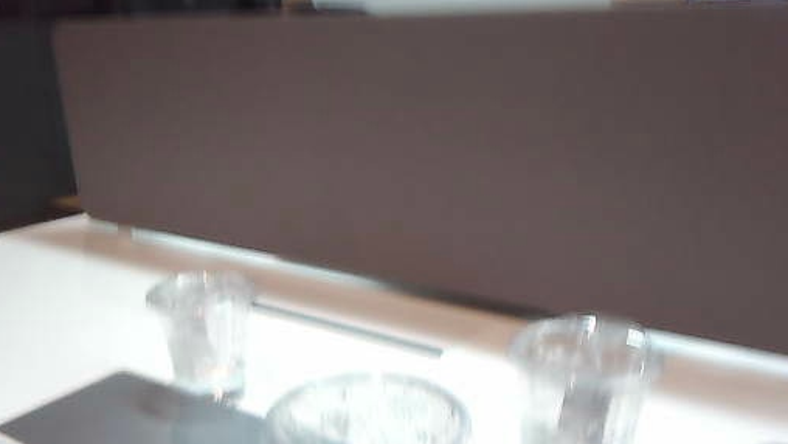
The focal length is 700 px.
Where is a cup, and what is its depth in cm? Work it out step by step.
Location: (587, 365)
Edges: (521, 428), (637, 419)
Apparent size = sqrt((637 - 521)^2 + (428 - 419)^2) = 116 px
Actual size: about 7.2 cm
Distance = focal length * actual size / apparent size = 700 * 7.2 / 116 = 43.4 cm
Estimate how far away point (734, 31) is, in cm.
60.4
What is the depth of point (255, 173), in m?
0.98
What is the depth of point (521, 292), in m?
0.80
